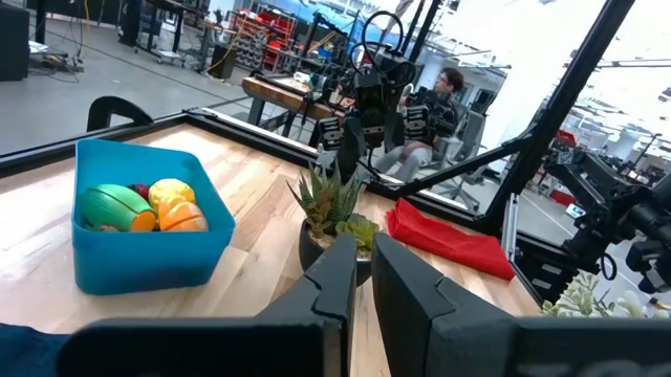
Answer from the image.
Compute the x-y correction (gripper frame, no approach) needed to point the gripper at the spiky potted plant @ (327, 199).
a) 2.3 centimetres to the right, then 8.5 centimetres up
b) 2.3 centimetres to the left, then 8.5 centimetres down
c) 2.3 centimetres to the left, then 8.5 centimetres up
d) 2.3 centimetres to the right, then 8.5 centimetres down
b)
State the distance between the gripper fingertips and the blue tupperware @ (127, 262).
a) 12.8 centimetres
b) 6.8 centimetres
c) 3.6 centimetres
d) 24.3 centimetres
d)
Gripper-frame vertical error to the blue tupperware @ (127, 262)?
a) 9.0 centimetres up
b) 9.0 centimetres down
b)
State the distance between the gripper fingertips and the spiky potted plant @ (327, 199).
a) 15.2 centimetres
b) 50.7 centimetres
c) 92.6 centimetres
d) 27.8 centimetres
d)
